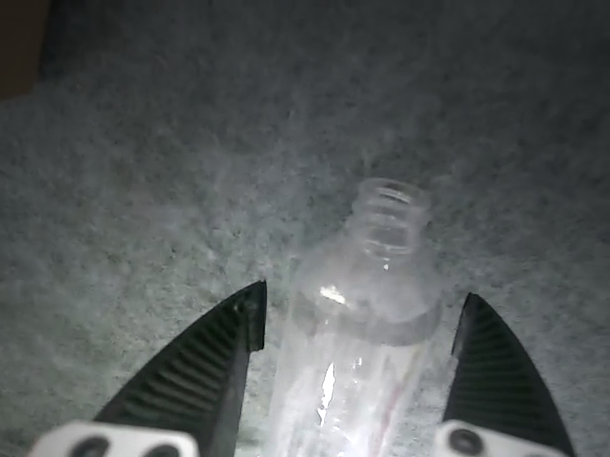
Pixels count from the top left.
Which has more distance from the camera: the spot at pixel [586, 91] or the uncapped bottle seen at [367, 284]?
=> The uncapped bottle seen at [367, 284].
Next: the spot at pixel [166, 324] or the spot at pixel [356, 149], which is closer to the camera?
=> The spot at pixel [356, 149].
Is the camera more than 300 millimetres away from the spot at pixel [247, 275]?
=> No.
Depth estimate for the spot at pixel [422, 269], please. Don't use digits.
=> One hundred thirty-eight millimetres.
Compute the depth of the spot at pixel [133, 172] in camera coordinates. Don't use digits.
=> One hundred twenty-eight millimetres.
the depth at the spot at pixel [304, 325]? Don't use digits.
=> One hundred forty-four millimetres.
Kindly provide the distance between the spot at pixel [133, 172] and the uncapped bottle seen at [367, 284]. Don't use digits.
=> Seventy-nine millimetres.
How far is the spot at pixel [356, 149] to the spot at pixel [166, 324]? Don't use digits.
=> Ninety millimetres.
